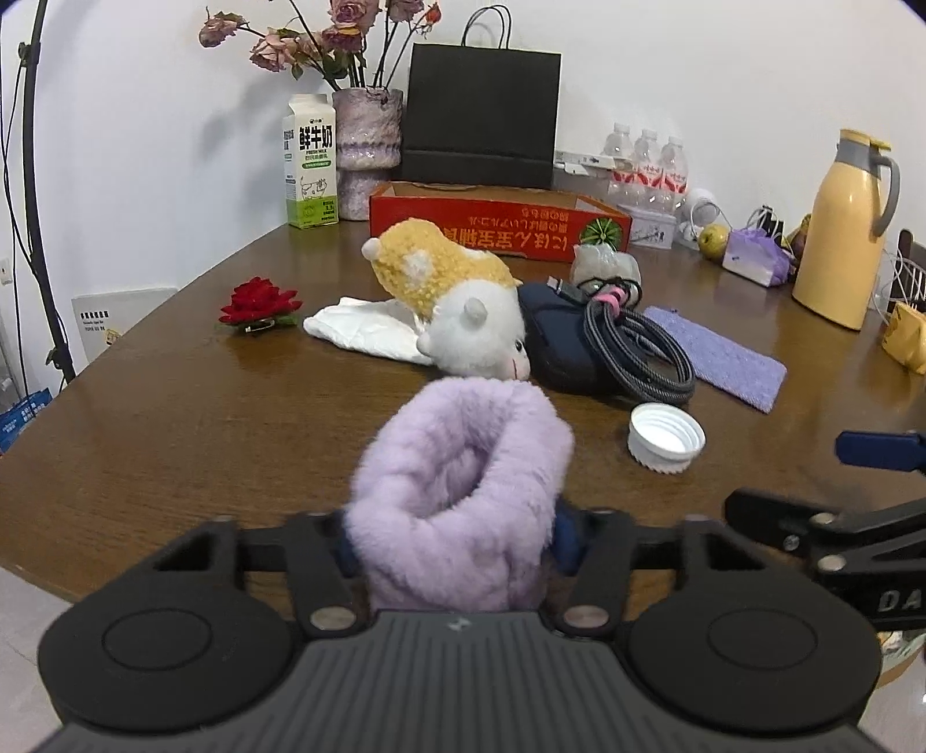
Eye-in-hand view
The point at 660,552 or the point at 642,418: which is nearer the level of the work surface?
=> The point at 642,418.
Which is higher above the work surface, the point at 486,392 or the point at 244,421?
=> The point at 486,392.
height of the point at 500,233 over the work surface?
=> Approximately 3.3 centimetres.
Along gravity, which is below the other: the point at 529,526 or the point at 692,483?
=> The point at 692,483.
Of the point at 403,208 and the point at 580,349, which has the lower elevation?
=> The point at 580,349.
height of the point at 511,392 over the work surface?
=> Approximately 5.6 centimetres.
